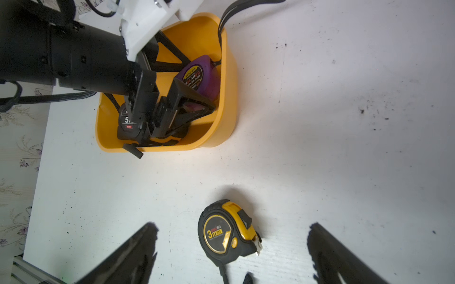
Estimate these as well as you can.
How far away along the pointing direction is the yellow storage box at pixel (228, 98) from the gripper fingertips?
11.9 cm or so.
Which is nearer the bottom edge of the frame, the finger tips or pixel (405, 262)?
Pixel (405, 262) is closer to the bottom edge than the finger tips.
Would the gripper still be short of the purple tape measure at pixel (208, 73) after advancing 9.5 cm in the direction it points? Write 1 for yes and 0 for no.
1
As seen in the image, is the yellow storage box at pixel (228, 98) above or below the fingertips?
In the image, the yellow storage box at pixel (228, 98) is above the fingertips.
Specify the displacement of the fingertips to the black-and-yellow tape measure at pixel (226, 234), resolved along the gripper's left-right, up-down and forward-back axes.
The fingertips need to go 0.4 cm to the left, 7.6 cm down and 5.2 cm forward.
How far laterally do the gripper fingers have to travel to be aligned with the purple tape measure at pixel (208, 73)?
3.0 cm to the left, approximately.
